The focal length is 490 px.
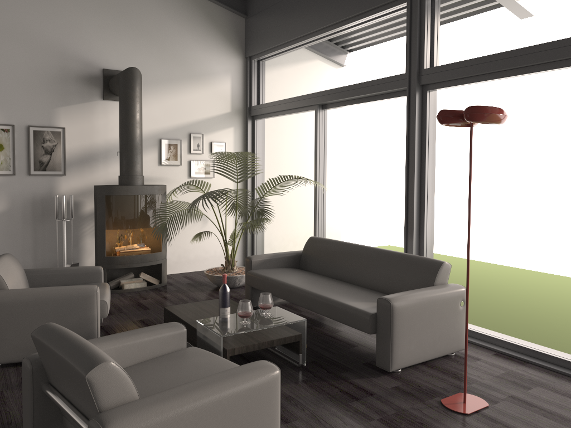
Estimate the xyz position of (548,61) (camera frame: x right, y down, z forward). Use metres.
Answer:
(1.89, -0.96, 3.55)

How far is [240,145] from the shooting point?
725 cm

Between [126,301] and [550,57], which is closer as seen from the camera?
[550,57]

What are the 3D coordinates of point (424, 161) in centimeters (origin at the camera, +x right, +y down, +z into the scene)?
(129, -31, 459)

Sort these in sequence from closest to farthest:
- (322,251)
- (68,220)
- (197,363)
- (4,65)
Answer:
(197,363)
(322,251)
(4,65)
(68,220)

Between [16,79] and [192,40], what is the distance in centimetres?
227

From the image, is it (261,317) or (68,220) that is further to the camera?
(68,220)

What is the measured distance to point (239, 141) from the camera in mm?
7242

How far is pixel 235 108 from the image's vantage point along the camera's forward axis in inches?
283

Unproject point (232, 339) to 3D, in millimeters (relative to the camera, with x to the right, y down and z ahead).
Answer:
(-368, 1001, 3413)

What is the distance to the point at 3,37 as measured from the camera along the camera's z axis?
18.2ft

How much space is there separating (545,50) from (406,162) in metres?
1.51

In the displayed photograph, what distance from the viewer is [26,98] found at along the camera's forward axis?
18.7 ft

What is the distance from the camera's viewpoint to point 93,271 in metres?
4.41

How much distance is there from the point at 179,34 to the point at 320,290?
426 cm

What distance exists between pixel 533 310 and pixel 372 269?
198cm

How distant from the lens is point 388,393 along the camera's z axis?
316cm

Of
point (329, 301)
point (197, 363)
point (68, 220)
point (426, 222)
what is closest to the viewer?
point (197, 363)

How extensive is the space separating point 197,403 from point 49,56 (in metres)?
5.20

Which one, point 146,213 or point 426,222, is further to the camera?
point 146,213

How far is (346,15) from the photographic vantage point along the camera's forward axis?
533 centimetres

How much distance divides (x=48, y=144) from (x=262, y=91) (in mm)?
2991

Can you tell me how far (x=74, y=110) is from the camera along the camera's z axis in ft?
19.7
